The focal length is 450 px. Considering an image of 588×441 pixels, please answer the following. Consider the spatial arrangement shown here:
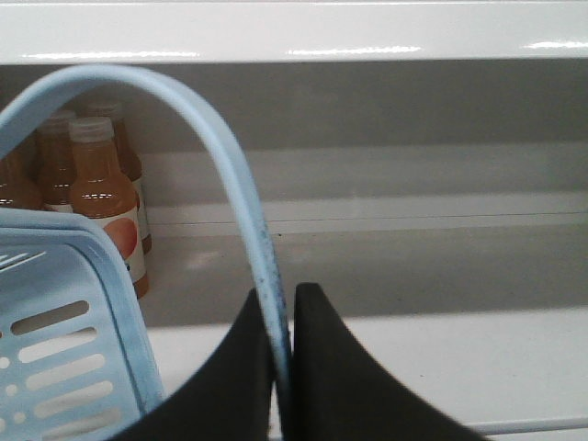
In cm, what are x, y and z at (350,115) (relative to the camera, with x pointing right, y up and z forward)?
(8.7, 11.1, 58.3)

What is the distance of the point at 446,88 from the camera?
0.579 metres

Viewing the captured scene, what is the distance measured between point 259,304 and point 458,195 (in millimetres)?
586

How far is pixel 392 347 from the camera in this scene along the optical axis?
0.433m

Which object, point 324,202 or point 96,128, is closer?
point 96,128

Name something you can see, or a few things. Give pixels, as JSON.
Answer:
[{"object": "light-blue basket", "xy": [55, 348]}]

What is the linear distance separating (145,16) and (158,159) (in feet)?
1.340

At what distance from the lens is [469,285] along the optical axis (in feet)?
1.788

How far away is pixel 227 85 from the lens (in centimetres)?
56.2

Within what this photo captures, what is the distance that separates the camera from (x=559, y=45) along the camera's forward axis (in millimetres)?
233

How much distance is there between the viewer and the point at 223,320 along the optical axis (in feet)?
1.536

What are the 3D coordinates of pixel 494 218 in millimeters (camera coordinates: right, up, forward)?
(299, -24, 645)

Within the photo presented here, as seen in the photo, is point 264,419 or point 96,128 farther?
point 96,128

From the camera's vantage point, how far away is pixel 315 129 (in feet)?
1.927

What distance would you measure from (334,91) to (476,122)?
0.194 m

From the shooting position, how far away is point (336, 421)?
61 mm

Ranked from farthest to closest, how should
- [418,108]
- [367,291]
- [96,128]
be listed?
1. [418,108]
2. [367,291]
3. [96,128]

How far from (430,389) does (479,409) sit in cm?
3.9
